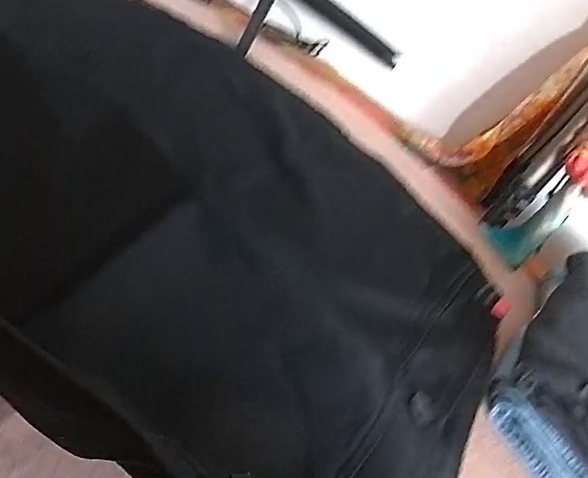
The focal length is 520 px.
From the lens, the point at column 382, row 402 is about 10 inches away.
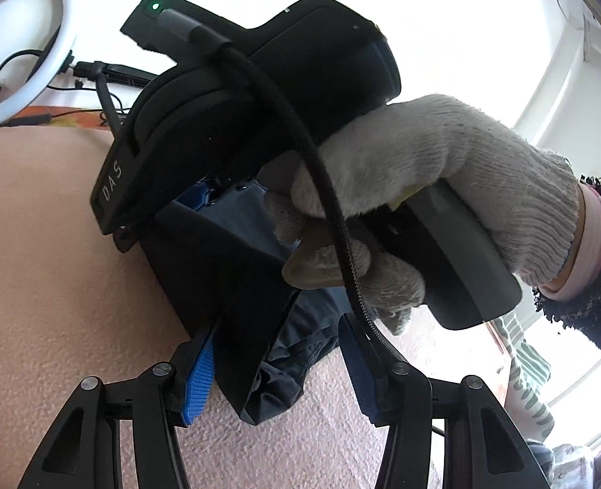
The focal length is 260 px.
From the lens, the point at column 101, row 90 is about 8 inches away.
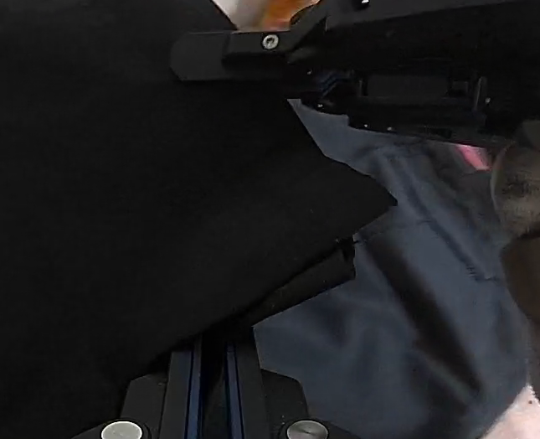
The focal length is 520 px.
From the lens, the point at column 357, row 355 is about 9 inches away.
